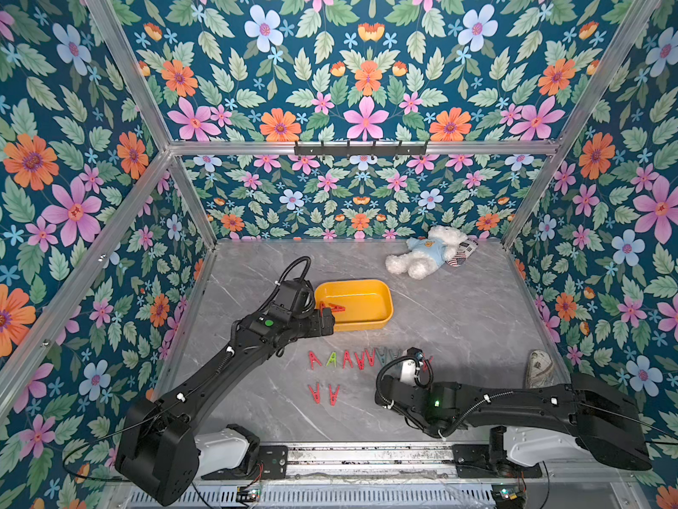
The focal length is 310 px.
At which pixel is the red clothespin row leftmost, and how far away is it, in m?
(313, 357), 0.919 m
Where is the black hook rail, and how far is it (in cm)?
(323, 149), 93.8 cm
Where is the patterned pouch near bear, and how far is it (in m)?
(465, 248), 1.159 m
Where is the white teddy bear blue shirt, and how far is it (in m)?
(425, 255), 1.080 m
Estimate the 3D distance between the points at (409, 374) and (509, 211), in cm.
78.1
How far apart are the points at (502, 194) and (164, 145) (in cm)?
112.1
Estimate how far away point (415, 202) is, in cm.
113.1
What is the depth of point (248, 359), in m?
0.521
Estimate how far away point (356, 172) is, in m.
1.038
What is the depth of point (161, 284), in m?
0.963
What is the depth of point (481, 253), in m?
1.194
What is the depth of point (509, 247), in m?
1.263
